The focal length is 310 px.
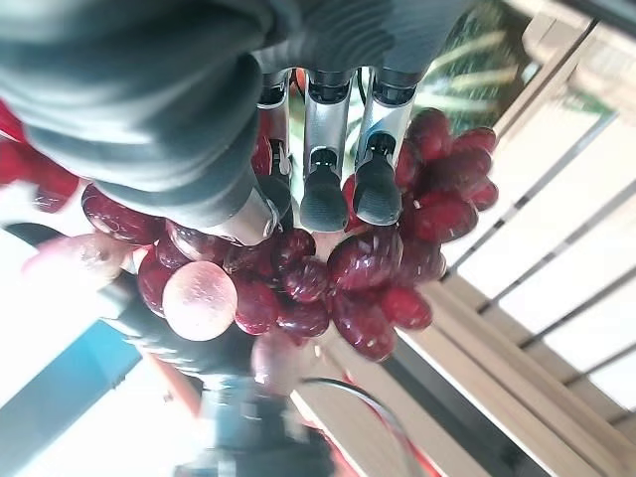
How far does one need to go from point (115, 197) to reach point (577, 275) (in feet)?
1.75

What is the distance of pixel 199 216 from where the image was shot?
2.76 inches

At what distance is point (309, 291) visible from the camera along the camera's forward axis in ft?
0.40

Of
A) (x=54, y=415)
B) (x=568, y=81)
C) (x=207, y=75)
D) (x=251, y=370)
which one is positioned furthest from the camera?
(x=54, y=415)

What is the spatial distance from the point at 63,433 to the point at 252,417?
128.4cm

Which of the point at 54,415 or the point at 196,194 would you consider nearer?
the point at 196,194

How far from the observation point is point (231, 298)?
10.2 cm

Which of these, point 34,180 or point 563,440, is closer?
point 34,180

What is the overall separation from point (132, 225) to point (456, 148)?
5.67 inches

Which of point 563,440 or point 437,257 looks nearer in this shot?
point 437,257

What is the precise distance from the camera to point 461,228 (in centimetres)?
12.6

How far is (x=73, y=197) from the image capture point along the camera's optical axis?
122 millimetres

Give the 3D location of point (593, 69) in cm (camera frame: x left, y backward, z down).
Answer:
(-24.9, -26.8, -15.9)

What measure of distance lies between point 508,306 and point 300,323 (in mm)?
469

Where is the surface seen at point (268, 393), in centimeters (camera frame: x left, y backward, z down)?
(1.9, -17.2, 7.6)

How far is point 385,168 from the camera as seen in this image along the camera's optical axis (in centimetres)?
11.4

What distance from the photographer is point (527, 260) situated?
44.3 centimetres

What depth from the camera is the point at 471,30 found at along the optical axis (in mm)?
306

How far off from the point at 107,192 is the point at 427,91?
1.215ft

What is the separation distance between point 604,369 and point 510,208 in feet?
0.84

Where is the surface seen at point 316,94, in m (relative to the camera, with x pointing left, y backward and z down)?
(-0.005, -0.116, -0.058)

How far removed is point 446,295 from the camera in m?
0.52

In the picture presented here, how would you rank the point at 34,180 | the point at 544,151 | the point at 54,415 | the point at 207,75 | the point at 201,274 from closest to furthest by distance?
1. the point at 207,75
2. the point at 201,274
3. the point at 34,180
4. the point at 544,151
5. the point at 54,415
